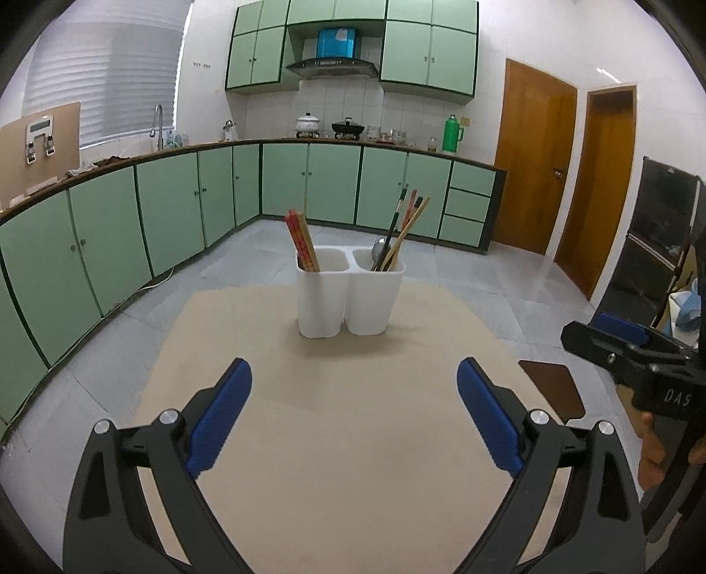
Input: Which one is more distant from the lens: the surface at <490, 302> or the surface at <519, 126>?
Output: the surface at <519, 126>
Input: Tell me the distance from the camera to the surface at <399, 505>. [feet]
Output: 0.7 ft
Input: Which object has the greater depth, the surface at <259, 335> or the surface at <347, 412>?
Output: the surface at <259, 335>
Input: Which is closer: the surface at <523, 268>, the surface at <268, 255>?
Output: the surface at <268, 255>
